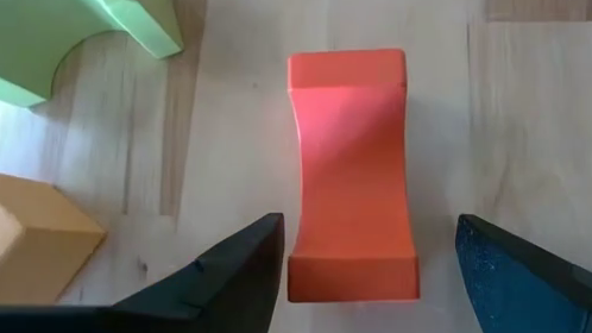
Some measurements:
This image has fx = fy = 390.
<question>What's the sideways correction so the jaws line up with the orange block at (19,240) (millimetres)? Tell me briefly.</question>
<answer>For the orange block at (19,240): 90 mm to the left.</answer>
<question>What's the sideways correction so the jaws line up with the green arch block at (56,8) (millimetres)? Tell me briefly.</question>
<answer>For the green arch block at (56,8): 100 mm to the left.</answer>
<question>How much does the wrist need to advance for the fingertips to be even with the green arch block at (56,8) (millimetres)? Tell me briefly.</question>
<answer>The green arch block at (56,8) is 32 mm ahead.</answer>
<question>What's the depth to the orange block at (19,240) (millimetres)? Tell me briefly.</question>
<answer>It's roughly 94 mm from the lens.</answer>
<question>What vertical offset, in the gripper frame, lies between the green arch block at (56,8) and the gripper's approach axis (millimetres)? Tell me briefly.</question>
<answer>Around 61 mm up, I think.</answer>
